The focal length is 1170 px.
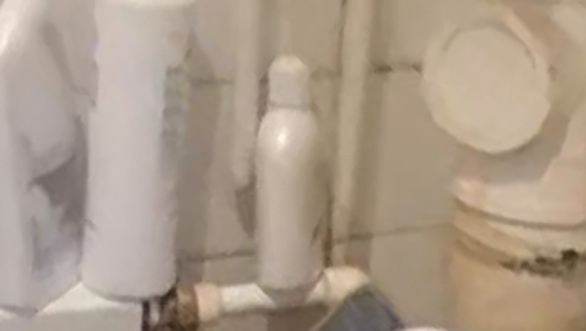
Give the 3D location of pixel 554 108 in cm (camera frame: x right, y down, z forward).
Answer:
(18.1, -3.9, 82.4)

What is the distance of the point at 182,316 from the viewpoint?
917 mm

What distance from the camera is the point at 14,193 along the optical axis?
83.9cm

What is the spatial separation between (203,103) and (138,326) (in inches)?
7.63

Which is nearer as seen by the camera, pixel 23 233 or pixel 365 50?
pixel 23 233

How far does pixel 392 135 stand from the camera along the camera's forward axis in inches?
40.12

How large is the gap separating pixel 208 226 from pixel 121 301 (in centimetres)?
14.5

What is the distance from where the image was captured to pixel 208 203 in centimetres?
102.0

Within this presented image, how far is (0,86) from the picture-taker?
818 millimetres

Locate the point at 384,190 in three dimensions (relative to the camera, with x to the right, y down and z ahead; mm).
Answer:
(81, 22, 1037)

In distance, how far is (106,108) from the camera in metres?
0.86

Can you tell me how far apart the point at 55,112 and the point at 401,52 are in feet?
1.01

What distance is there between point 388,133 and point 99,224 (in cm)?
27.2

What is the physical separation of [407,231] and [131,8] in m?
0.37

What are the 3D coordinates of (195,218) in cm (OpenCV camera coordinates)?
(-8.5, 4.6, 102.0)

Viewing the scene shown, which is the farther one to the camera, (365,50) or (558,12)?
(365,50)

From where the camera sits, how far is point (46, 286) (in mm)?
893

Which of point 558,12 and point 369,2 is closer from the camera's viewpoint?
point 558,12

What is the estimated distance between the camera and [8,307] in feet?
2.90

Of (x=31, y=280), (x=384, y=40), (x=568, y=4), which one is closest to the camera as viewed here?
(x=568, y=4)

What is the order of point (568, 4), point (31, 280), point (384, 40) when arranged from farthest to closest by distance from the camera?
point (384, 40) → point (31, 280) → point (568, 4)

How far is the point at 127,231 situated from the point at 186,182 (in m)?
0.13

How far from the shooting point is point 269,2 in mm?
921
